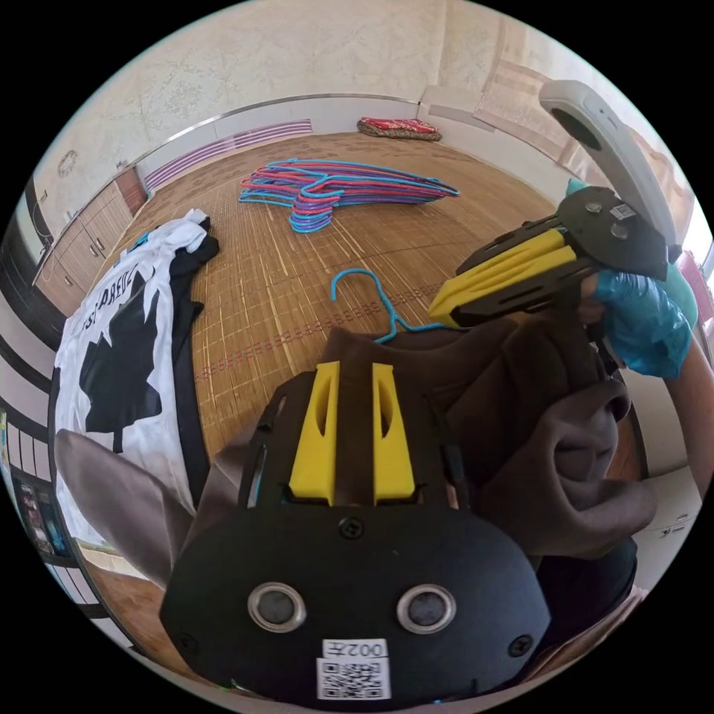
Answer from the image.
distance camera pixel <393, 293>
Roughly 12 inches.
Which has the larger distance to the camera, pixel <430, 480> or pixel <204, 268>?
Pixel <204, 268>, it's more distant.
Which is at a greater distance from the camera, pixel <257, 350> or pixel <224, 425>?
It would be pixel <257, 350>.
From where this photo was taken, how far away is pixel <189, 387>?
Its depth is about 9 inches.
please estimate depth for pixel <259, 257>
That's 13 inches.
